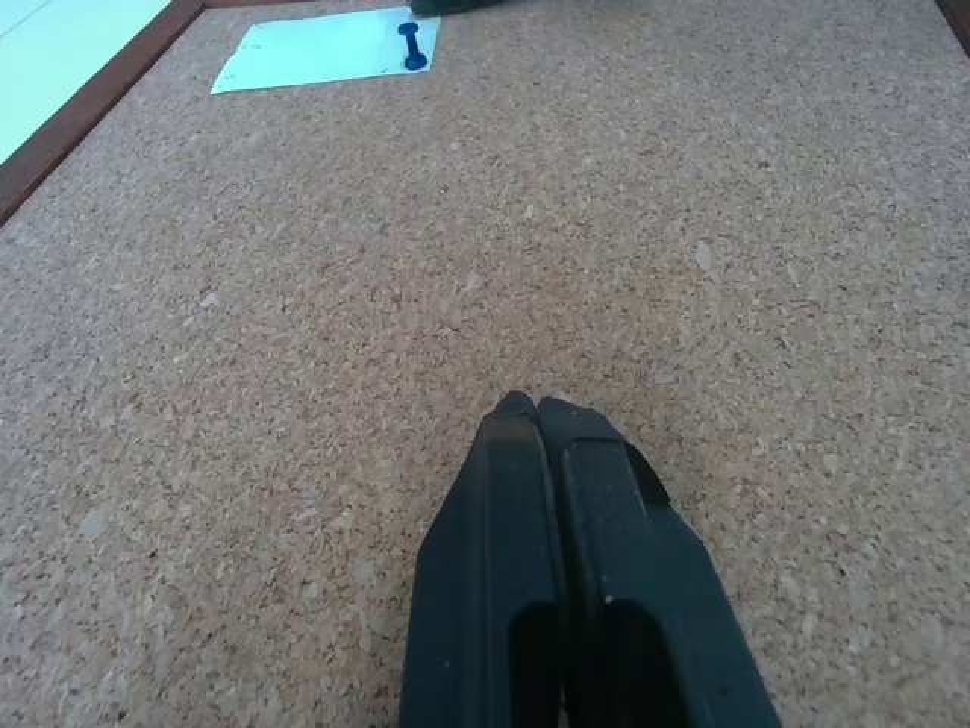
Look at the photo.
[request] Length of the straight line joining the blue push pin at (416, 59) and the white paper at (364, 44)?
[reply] 2.6 centimetres
